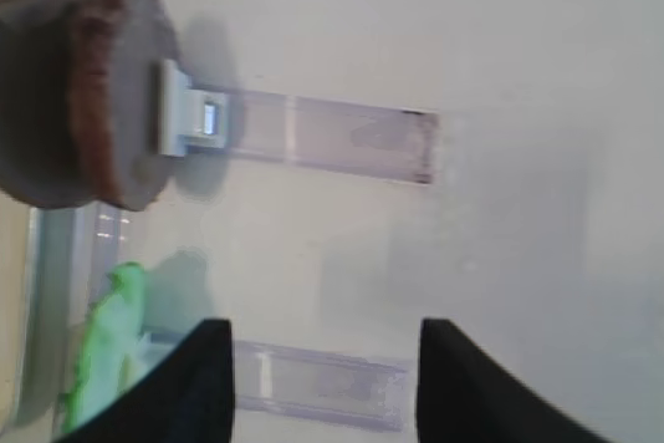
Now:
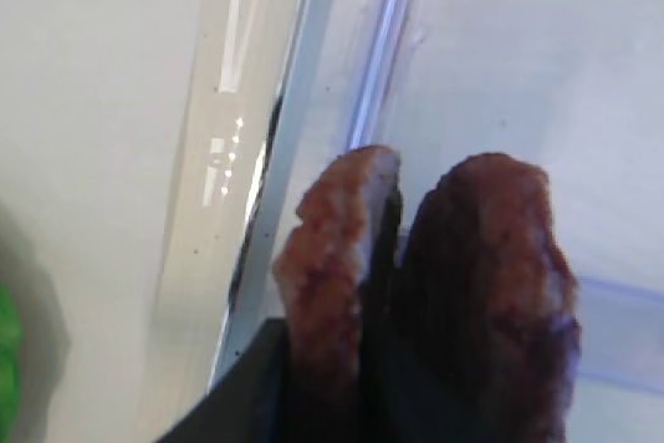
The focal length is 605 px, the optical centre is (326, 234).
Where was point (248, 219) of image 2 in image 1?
hidden
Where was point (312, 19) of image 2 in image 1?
out of view
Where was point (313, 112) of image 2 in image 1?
hidden
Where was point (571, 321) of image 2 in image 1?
[114, 21]
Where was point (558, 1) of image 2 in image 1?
out of view
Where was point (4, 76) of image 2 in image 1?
out of view
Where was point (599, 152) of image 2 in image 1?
[284, 14]
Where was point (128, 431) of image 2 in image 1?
[9, 224]
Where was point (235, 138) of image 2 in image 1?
hidden
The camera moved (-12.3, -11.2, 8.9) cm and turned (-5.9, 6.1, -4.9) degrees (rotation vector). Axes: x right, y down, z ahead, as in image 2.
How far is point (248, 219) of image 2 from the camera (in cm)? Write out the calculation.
Same point in image 1: hidden, so can't triangulate
Depth by eye ≈ 18.2 cm
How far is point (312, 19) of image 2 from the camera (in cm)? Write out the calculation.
Same point in image 1: out of view, so can't triangulate
Depth by eye ≈ 17.4 cm
